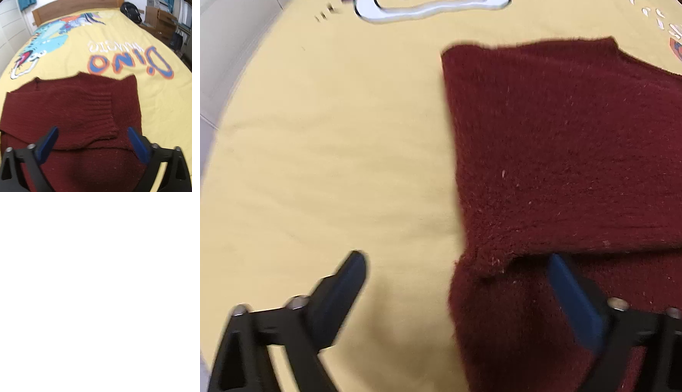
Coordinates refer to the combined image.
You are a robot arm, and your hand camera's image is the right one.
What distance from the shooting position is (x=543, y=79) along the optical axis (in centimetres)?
15.1

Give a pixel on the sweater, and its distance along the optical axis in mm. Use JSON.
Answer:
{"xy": [589, 178], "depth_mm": 127}

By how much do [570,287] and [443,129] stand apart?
14.3 centimetres

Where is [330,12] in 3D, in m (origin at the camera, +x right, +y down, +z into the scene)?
(-0.211, -0.329, 0.300)

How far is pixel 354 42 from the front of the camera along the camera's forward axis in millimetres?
243

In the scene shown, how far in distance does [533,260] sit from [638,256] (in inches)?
3.28

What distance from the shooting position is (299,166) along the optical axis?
19.4 centimetres

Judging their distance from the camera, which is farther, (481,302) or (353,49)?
(353,49)

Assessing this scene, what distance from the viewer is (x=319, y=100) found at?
0.216 m

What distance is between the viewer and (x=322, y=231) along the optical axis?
0.556ft

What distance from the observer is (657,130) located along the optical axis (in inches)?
5.05

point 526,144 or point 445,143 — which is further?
point 445,143

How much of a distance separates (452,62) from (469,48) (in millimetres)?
21

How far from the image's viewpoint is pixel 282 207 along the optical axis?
18.4 centimetres

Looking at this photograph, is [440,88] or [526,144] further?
[440,88]

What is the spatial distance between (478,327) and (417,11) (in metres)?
0.350

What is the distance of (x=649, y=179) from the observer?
0.394 feet

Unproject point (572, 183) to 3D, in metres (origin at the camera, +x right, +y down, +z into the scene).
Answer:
(0.079, -0.007, 0.128)
